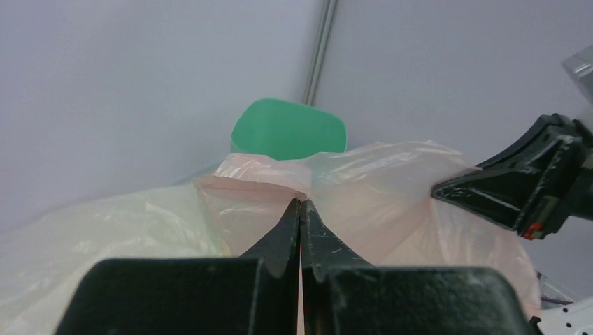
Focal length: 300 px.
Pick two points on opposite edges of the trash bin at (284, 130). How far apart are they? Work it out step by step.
Physical size ≈ 22.0 cm
Edges: (237, 122), (346, 141)
Size in pixels = √((346 - 237)² + (141 - 122)²) = 111 px
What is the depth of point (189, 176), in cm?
81.4
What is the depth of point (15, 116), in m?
0.46
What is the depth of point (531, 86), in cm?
62.0
